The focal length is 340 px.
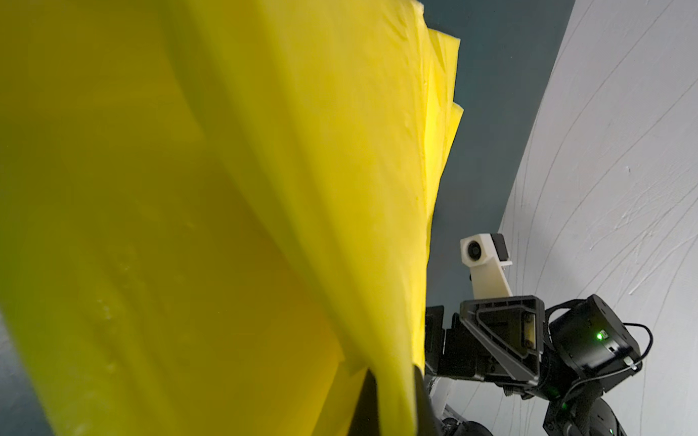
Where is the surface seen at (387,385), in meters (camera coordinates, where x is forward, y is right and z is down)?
(0.074, 0.009, 0.033)

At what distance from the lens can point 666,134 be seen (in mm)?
445

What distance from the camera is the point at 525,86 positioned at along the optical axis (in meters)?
0.412

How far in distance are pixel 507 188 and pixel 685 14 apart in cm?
33.9

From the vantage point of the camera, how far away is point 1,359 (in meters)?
0.130

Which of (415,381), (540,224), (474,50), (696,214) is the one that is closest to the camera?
(415,381)

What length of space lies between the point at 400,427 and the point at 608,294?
63.8 centimetres

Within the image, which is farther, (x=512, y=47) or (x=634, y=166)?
(x=634, y=166)

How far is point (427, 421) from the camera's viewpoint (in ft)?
0.229

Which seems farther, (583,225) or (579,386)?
(583,225)

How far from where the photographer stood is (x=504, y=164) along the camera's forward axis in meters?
0.465

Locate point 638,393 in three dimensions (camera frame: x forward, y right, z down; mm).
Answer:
(526, 488, 278)

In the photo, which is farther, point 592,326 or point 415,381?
point 592,326

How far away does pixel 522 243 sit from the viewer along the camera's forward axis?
1.997 ft

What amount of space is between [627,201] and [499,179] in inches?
9.00

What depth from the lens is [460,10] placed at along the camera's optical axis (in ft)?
0.763

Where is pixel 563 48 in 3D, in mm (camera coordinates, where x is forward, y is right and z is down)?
(503, 356, -263)

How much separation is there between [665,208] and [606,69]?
0.225 m

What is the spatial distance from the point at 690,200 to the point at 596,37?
275mm

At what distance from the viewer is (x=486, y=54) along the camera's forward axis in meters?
0.287

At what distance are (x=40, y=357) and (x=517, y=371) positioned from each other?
289 mm

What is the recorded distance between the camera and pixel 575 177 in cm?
53.2

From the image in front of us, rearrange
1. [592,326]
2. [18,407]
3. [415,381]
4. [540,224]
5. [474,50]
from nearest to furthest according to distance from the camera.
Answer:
[415,381] → [18,407] → [474,50] → [592,326] → [540,224]
